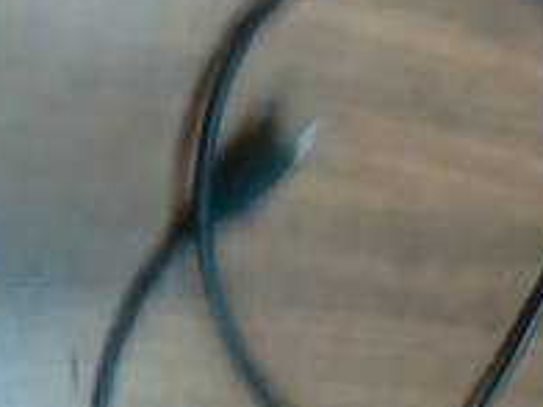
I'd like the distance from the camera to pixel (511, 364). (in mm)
282 millimeters
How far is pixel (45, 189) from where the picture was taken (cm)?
20.5 centimeters
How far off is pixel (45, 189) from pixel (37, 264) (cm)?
1.9 centimeters
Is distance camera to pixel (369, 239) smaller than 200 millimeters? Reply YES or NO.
NO
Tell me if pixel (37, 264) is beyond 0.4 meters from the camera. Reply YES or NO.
NO
